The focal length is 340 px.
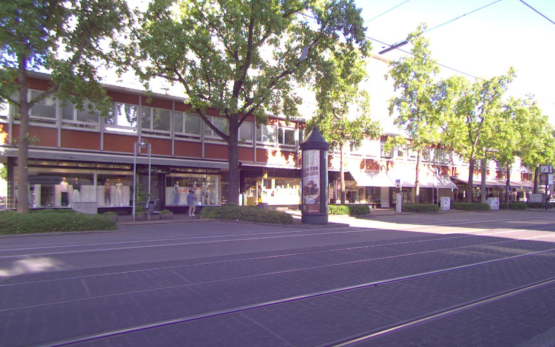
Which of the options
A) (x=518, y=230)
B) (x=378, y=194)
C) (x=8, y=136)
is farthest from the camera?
(x=378, y=194)

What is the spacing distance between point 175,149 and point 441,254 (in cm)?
1974

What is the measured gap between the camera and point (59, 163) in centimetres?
2146

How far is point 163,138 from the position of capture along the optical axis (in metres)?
23.7

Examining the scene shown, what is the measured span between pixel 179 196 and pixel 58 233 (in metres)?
14.4

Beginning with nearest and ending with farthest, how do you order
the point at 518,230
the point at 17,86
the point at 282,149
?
the point at 518,230 → the point at 17,86 → the point at 282,149

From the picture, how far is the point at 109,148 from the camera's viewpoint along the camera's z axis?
21638 mm

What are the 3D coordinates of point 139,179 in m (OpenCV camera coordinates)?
(-9.84, 0.43, 24.51)

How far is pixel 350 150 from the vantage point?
35.1 meters

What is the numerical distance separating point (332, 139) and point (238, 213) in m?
14.0

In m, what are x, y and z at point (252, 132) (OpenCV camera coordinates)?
(-2.04, -3.22, 28.15)

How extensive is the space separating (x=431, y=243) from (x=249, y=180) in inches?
912

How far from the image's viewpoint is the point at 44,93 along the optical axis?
16.1 metres

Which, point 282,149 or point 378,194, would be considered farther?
point 378,194

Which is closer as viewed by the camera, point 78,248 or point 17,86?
point 78,248

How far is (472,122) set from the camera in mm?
39566

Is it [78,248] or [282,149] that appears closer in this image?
[78,248]

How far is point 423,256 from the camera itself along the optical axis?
7.94 meters

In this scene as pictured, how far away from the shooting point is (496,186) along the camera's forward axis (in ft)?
185

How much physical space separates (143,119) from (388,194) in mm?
29086

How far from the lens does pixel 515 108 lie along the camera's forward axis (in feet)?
125

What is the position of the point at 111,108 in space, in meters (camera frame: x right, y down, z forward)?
(-10.62, -3.98, 22.02)

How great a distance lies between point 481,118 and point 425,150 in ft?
21.4
